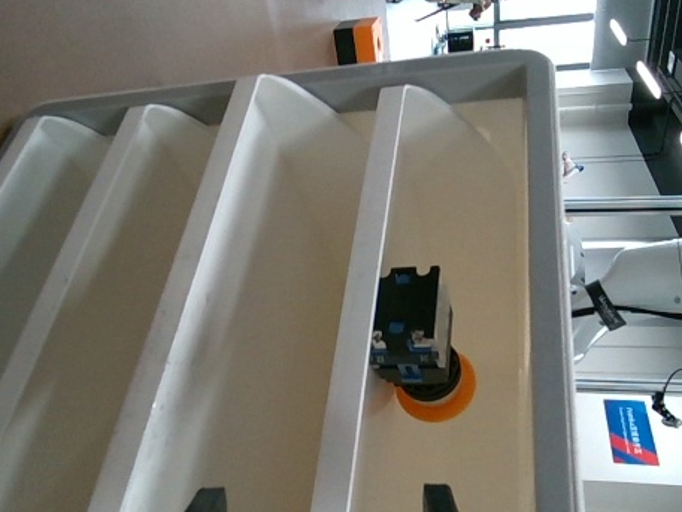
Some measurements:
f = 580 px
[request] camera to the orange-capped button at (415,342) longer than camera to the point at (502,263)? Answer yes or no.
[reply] no
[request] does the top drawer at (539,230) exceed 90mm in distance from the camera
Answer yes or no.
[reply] yes
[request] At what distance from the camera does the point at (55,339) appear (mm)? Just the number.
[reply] 240
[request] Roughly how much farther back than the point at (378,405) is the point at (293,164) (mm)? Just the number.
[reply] 66
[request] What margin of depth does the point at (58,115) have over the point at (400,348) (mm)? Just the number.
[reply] 118
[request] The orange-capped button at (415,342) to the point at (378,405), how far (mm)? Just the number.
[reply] 40
